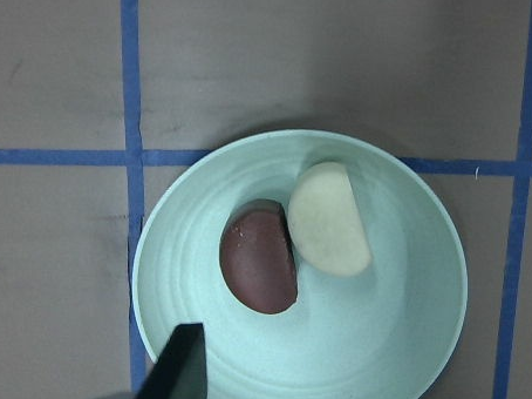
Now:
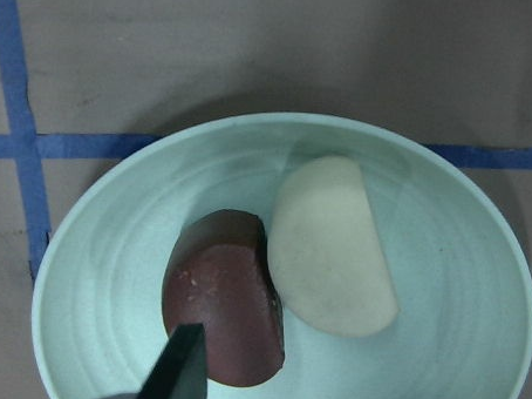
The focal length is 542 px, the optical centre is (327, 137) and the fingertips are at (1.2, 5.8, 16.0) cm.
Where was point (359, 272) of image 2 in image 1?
[345, 228]
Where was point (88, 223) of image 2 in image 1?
[172, 205]
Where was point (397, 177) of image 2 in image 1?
[371, 178]
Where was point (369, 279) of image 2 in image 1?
[351, 233]
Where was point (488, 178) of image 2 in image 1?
[432, 179]
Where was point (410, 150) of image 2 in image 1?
[379, 155]
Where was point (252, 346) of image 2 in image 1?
[276, 283]
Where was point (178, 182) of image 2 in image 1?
[230, 181]
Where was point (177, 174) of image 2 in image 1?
[229, 175]
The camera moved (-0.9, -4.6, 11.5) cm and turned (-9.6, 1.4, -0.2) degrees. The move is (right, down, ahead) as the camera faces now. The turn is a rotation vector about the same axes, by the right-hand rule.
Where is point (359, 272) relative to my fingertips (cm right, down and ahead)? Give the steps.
In image 1: (345, 228)
Lens distortion: small
With the camera's turn undone = (345, 228) rotated by (9.6, -1.4, 0.2) degrees = (331, 136)
Disparity in y = 136 - 272 = -136 px
Pixels from centre = 136 - 137 = -1 px
Depth = (focal length * move down - pixels from centre * move ahead) / disparity = (542 * (-4.6) - (-1) * 11.5) / (-136) = (-2493.2 - (-11.5)) / (-136) = -2481.7 / (-136) = 18.2 cm
Right of the camera = (x - centre x) * depth / focal length = (359 - 327) * 18.2 / 542 = 1.1 cm
Down from the camera = (y - centre y) * depth / focal length = (272 - 137) * 18.2 / 542 = 4.5 cm
From the fingertips = (right, down, depth) - fingertips = (1.1, 4.5, 18.2) - (1.2, 5.8, 16.0) = (-0.1, -1.3, 2.2) cm
Is that point where the fingertips would close? no
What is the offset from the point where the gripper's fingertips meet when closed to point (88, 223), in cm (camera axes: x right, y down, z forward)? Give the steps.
In image 1: (172, 205)
Lens distortion: small
With the camera's turn undone = (172, 205) rotated by (9.6, -1.4, 0.2) degrees = (159, 113)
Disparity in y = 113 - 223 = -110 px
Pixels from centre = 113 - 137 = -24 px
Depth = (focal length * move down - pixels from centre * move ahead) / disparity = (542 * (-4.6) - (-24) * 11.5) / (-110) = (-2493.2 - (-276)) / (-110) = -2217.2 / (-110) = 20.2 cm
Right of the camera = (x - centre x) * depth / focal length = (88 - 327) * 20.2 / 542 = -8.9 cm
Down from the camera = (y - centre y) * depth / focal length = (223 - 137) * 20.2 / 542 = 3.2 cm
From the fingertips = (right, down, depth) - fingertips = (-8.9, 3.2, 20.2) - (1.2, 5.8, 16.0) = (-10.1, -2.6, 4.2) cm
Is that point where the fingertips would close? no
